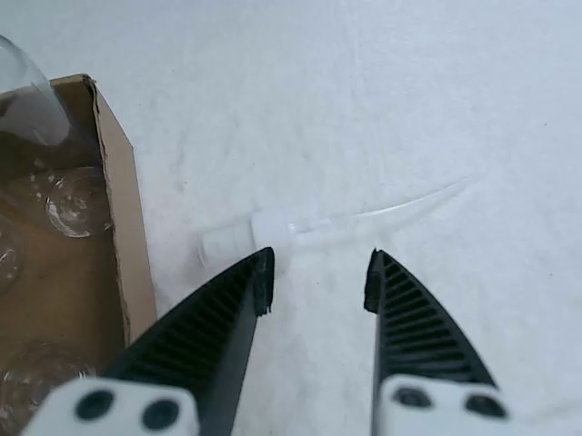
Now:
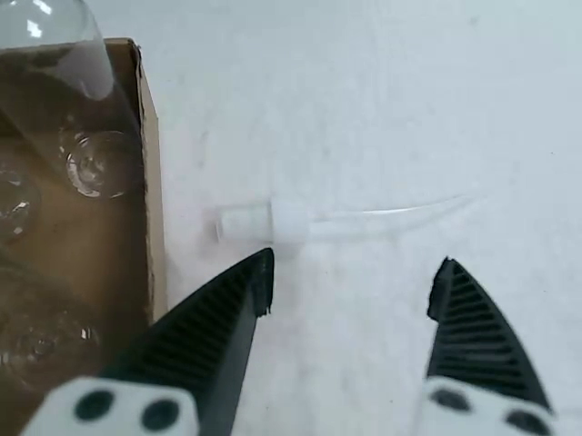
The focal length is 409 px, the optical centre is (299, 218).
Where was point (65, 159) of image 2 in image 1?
[45, 202]
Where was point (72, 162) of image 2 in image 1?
[51, 203]
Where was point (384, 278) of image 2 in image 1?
hidden
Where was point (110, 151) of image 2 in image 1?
[87, 187]
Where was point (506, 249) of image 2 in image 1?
[505, 234]
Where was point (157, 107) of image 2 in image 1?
[131, 135]
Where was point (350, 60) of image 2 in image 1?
[323, 56]
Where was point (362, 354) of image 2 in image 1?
[362, 365]
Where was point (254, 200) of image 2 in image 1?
[237, 217]
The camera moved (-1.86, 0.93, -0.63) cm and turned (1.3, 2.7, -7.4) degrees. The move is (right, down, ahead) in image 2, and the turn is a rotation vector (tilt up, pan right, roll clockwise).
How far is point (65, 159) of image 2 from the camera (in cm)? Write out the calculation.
Same point in image 1: (45, 202)
Lens distortion: small
With the camera's turn undone = (45, 202) rotated by (-1.3, -2.7, 7.4) degrees = (22, 176)
Shift in x = 22 − 65 = -43 px
Pixels from centre = 22 − 299 = -277 px
Depth = (focal length × move right − pixels from centre × move ahead) ÷ shift = (409 × (-1.86) − (-277) × (-0.63)) ÷ (-43) = (-760.74 − 174.51) ÷ (-43) = -935.25 ÷ (-43) = 21.8 cm
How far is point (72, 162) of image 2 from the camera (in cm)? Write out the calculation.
Same point in image 1: (51, 203)
Lens distortion: small
With the camera's turn undone = (51, 203) rotated by (-1.3, -2.7, 7.4) degrees = (28, 178)
Shift in x = 28 − 72 = -44 px
Pixels from centre = 28 − 299 = -271 px
Depth = (focal length × move right − pixels from centre × move ahead) ÷ shift = (409 × (-1.86) − (-271) × (-0.63)) ÷ (-44) = (-760.74 − 170.73) ÷ (-44) = -931.47 ÷ (-44) = 21.2 cm
